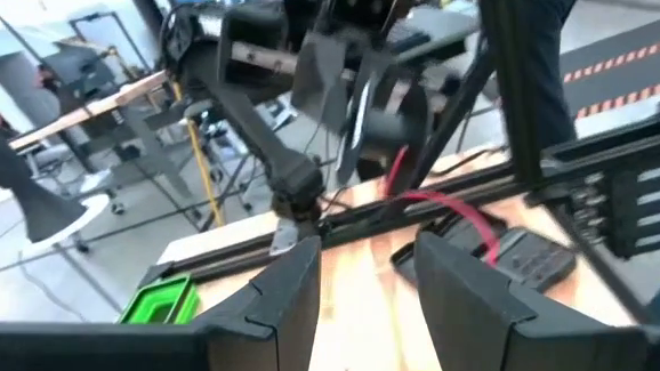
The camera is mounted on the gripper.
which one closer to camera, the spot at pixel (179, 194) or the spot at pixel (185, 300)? The spot at pixel (185, 300)
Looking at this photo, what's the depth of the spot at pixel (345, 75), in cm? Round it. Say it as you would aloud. Twenty-seven centimetres
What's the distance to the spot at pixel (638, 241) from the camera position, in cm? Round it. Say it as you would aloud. Fifty-eight centimetres
